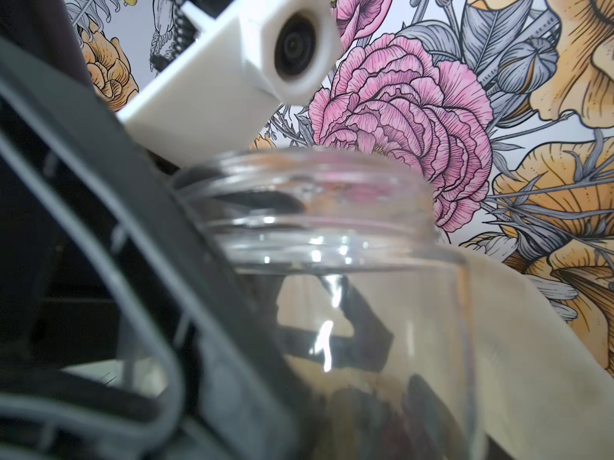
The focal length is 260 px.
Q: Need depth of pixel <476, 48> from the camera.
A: 32.7 centimeters
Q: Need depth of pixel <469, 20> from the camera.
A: 32.2 centimeters
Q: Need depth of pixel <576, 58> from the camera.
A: 28.1 centimeters
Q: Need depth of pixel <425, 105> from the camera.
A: 38.9 centimeters
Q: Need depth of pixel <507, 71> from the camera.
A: 31.8 centimeters
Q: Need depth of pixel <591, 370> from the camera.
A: 17.3 centimeters
